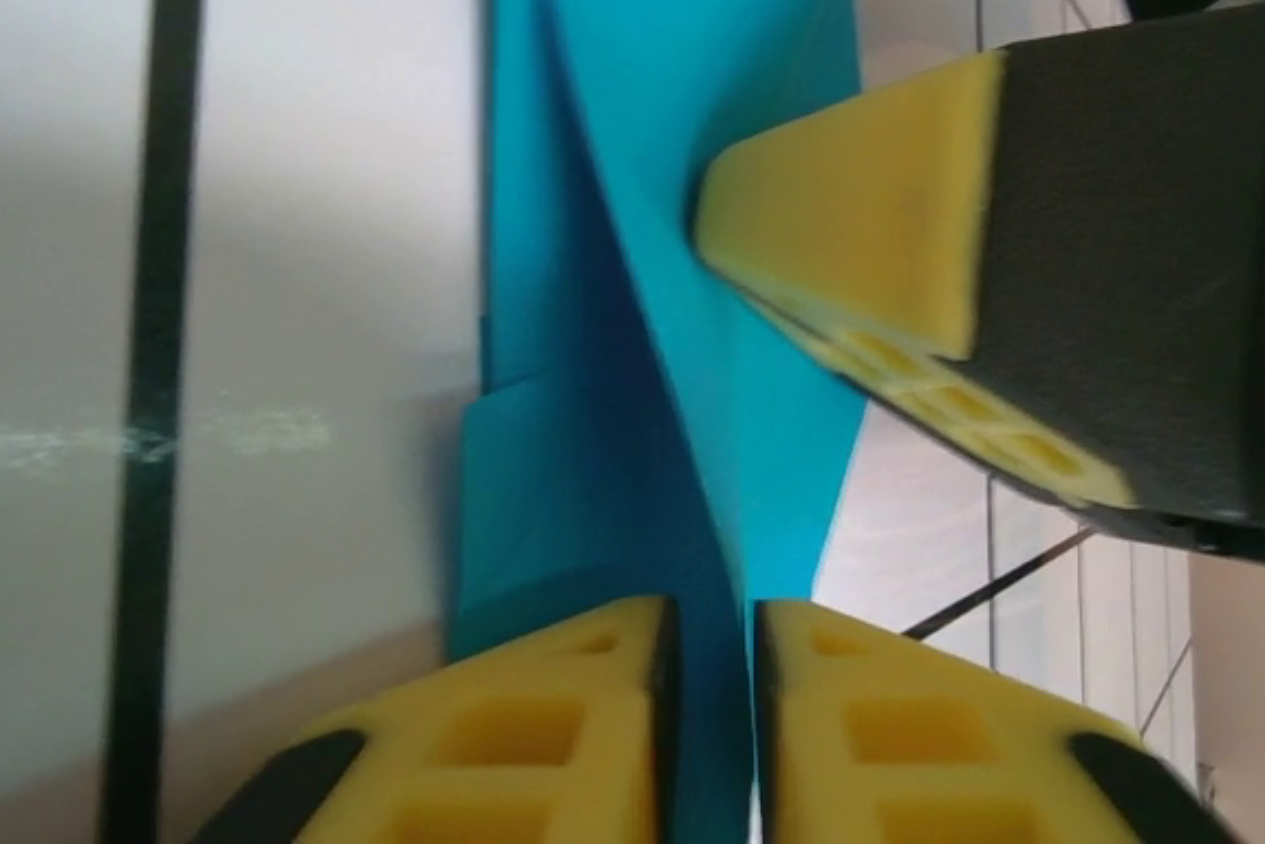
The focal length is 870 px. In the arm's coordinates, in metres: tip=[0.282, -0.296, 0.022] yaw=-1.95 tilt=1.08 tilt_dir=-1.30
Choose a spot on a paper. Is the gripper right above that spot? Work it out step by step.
Paper: at (662, 117)
Where the gripper would land: (702, 635)
Offset right in the picture ≈ 0.006 m, after correcting for the viewing angle (in raw pixels, the point is left of the landing spot)
Offset up in the picture ≈ 0.061 m
Picture right, in the arm's axes = (cos(yaw), sin(yaw)) = (cos(-1.95), sin(-1.95)) = (-0.370, -0.929)
Picture up, in the arm's axes = (-sin(yaw), cos(yaw)) = (0.929, -0.370)
Move = offset right × picture right + offset up × picture up = 0.006 × (-0.370, -0.929) + 0.061 × (0.929, -0.370) = (0.054, -0.028) m
Goal = tip + move = (0.282, -0.296) + (0.054, -0.028) = (0.336, -0.324) m
Length of the move = √(0.054² + (-0.028)²) = 0.061 m
Lined up (within 0.02 m)? 0.061 ≥ 0.02, so no
